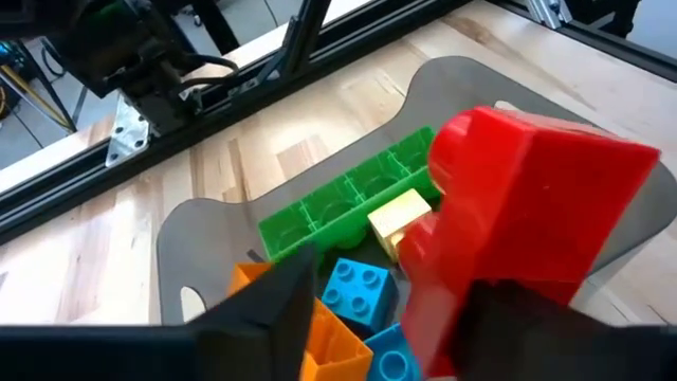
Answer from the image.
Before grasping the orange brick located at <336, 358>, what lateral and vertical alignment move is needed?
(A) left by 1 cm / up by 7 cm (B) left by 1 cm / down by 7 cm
(B)

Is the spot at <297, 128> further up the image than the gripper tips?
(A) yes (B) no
(A)

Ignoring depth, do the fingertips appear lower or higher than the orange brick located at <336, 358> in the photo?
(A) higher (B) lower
(A)

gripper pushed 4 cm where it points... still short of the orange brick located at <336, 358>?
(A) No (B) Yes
(A)

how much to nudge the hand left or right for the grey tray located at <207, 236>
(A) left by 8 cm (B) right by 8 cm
(A)

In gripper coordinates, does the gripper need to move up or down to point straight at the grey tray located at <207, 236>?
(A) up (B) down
(B)

